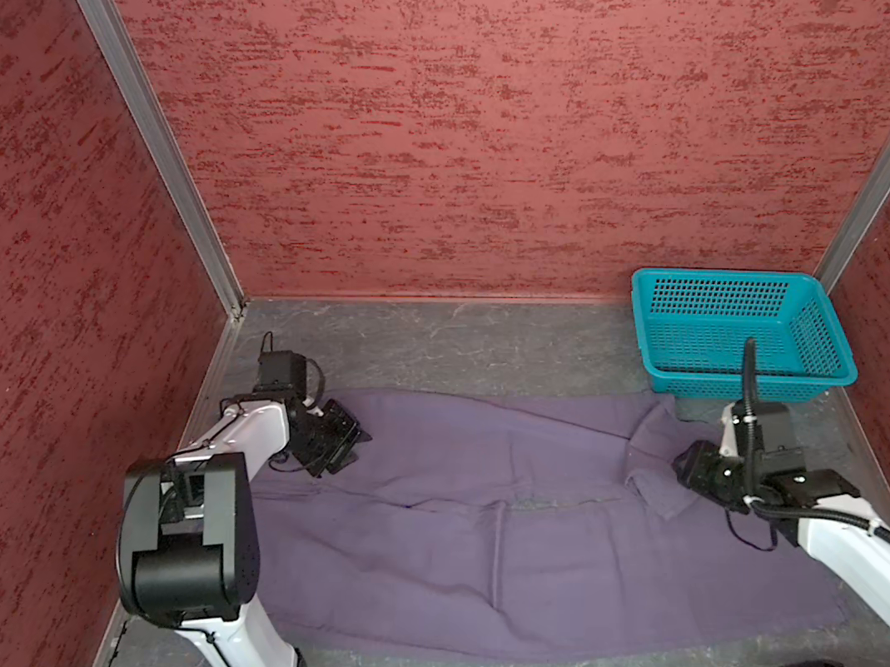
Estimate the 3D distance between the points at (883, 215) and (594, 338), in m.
0.543
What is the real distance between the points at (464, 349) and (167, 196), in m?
0.582
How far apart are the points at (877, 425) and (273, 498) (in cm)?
103.8
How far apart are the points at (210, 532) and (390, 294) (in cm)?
82.1
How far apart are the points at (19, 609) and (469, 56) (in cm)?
91.8
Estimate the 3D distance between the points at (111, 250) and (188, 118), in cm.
25.3
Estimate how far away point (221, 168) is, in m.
1.041
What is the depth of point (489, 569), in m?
0.868
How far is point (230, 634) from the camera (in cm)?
53.4
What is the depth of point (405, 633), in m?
0.829
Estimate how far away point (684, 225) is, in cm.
112.3
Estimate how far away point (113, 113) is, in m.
0.894
